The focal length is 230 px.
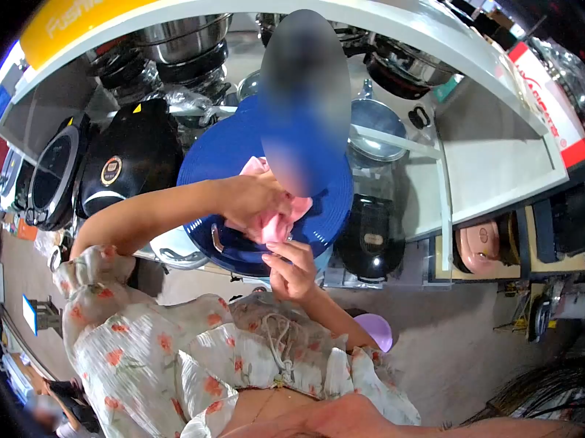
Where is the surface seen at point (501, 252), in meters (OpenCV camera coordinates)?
(1.030, 0.156, 0.742)

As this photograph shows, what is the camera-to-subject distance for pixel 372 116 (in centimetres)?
91.2

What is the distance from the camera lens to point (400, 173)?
977 mm

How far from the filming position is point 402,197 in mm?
936

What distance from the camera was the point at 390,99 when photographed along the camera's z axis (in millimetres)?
915

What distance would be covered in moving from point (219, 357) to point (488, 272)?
120.2 centimetres

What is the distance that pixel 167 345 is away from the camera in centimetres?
16.2

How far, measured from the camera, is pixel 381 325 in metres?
1.190

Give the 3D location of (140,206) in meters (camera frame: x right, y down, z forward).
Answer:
(-0.193, -0.018, 0.237)

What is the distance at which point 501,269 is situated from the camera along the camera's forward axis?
86.5cm

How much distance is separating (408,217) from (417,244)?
0.185 meters

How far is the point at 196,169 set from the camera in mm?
402

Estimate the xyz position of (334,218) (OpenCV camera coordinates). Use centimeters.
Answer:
(7.6, -0.1, 40.0)

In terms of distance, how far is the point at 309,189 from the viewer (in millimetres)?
399
